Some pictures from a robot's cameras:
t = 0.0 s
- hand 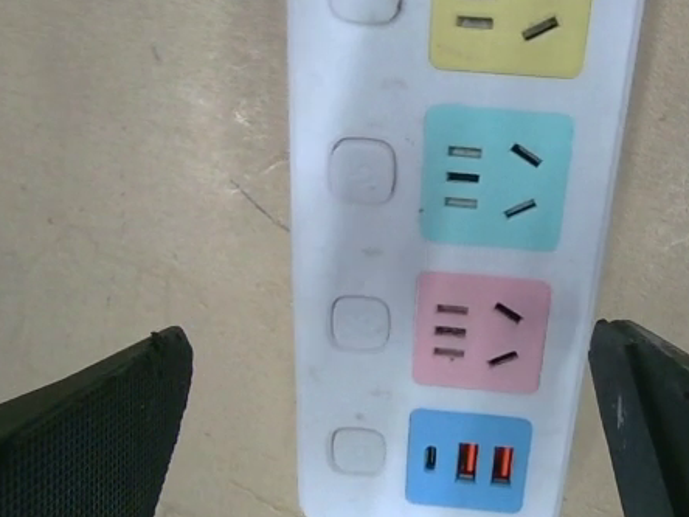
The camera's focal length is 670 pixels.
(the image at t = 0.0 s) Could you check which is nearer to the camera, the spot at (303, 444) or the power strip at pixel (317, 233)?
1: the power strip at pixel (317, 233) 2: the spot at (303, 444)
1: the power strip at pixel (317, 233)

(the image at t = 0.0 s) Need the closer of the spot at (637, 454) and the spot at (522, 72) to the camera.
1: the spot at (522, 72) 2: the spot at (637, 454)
2: the spot at (637, 454)

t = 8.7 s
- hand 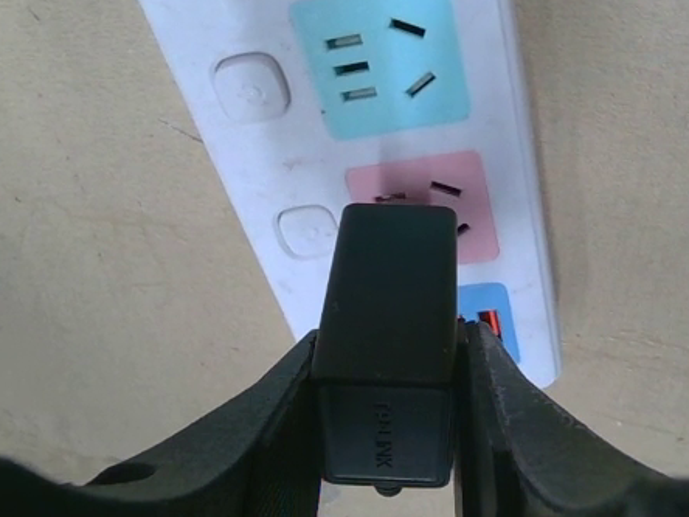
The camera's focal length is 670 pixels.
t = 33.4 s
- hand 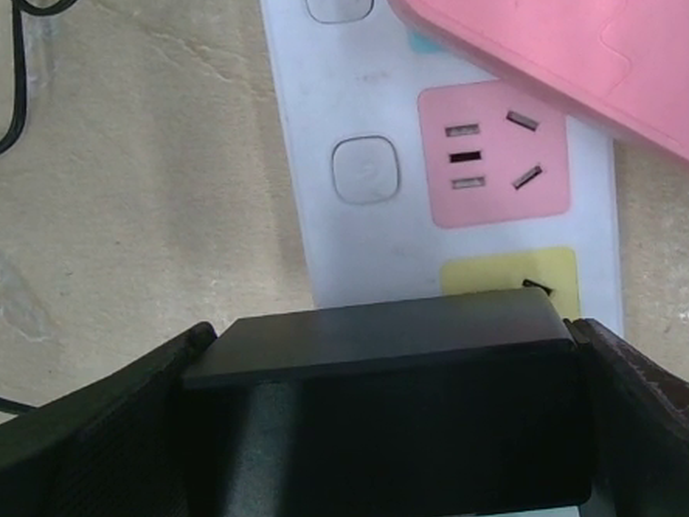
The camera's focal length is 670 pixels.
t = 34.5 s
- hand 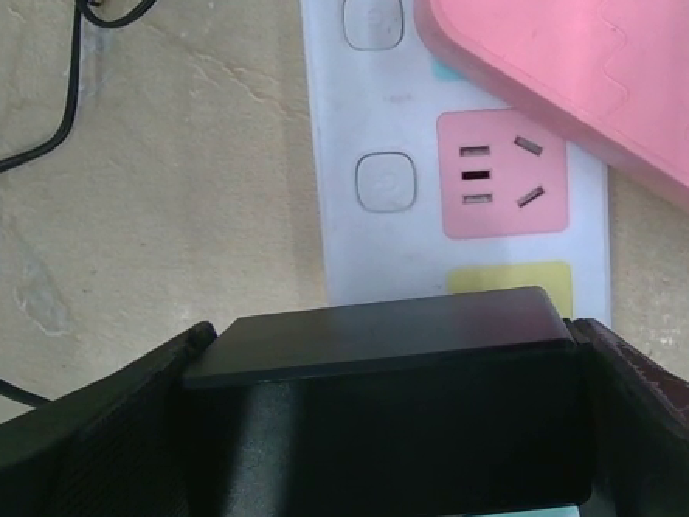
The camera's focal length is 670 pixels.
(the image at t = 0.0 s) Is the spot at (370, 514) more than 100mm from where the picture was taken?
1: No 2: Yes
2: Yes

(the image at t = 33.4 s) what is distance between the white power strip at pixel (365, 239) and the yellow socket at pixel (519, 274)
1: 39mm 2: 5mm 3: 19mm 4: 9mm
1: 39mm

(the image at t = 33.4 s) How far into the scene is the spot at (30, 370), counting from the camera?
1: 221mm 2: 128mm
1: 221mm

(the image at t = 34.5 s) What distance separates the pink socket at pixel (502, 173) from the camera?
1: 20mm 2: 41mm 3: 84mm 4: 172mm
4: 172mm

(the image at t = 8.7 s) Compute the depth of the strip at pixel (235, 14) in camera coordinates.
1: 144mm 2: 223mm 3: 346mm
1: 144mm

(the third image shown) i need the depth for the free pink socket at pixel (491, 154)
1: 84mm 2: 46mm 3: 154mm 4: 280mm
3: 154mm

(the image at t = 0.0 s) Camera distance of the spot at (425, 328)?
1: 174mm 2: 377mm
1: 174mm

